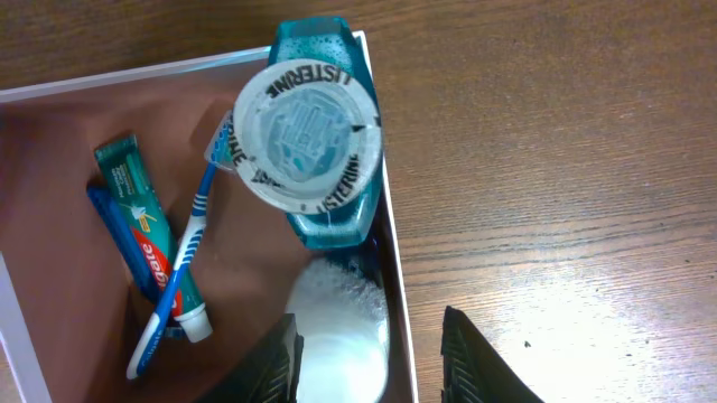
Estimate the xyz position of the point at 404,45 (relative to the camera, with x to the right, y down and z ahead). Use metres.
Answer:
(0.032, -0.101, 0.236)

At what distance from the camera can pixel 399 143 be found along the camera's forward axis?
0.809 ft

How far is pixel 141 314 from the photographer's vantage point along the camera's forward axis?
260 millimetres

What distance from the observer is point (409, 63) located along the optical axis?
0.781ft

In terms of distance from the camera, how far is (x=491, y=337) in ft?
0.89

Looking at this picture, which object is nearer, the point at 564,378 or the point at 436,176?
the point at 436,176

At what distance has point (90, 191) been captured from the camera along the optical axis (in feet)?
0.77

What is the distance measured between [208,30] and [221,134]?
6.9 centimetres

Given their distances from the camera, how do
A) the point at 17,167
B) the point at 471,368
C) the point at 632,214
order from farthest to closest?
the point at 632,214, the point at 17,167, the point at 471,368

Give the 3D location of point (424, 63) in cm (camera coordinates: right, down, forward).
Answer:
(4.5, -9.0, 23.8)

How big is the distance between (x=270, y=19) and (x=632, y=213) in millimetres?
281

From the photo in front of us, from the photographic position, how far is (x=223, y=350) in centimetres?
26.7

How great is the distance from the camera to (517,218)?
10.02 inches

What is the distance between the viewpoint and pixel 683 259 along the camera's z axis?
259 mm

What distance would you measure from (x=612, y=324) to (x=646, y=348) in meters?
0.04

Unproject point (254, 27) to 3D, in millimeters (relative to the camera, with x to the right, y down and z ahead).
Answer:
(-65, -112, 234)

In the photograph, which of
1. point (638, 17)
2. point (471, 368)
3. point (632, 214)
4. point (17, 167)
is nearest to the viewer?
point (471, 368)

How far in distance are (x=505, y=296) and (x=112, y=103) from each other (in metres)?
0.29

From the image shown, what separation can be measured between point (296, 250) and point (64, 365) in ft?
0.47

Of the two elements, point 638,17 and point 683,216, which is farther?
point 683,216

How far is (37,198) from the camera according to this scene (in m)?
0.20

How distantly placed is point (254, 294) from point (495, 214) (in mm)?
181

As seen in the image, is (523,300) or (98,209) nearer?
(98,209)
